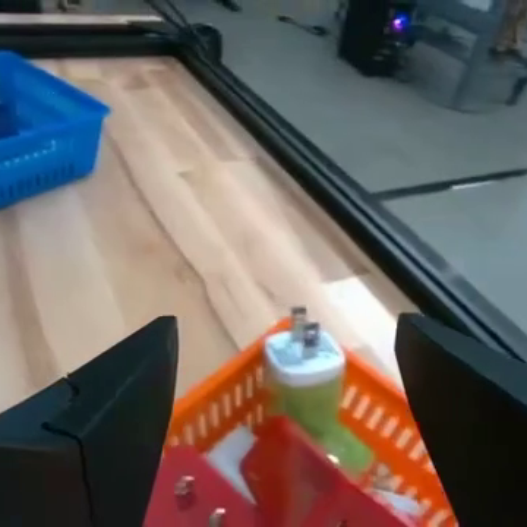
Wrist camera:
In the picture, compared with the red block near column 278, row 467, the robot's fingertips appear higher.
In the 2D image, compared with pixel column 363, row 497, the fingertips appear higher.
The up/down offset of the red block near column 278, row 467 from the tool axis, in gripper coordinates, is 6.8 cm down.
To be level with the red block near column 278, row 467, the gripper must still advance 3.3 cm.
